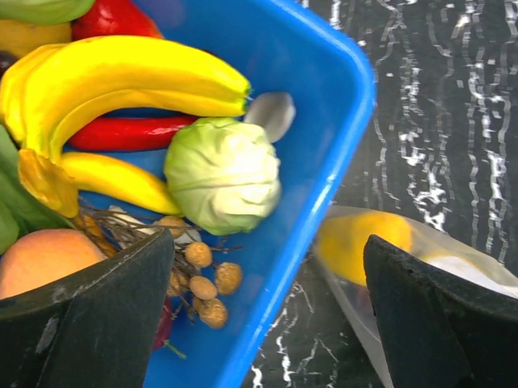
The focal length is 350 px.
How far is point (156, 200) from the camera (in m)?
0.301
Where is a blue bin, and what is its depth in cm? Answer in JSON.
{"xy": [295, 56], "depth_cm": 27.1}
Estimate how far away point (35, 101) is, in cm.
22.8
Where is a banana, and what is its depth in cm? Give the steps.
Location: (104, 175)
Endpoints: (117, 198), (128, 163)
Size in the image = sqrt((128 - 117)^2 + (198 - 163)^2) = 37 px
Real size ≈ 3.1 cm
Distance from the camera = focal length * real size / size in the image = 350 * 3.1 / 37 = 29.3 cm
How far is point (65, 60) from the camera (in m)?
0.228
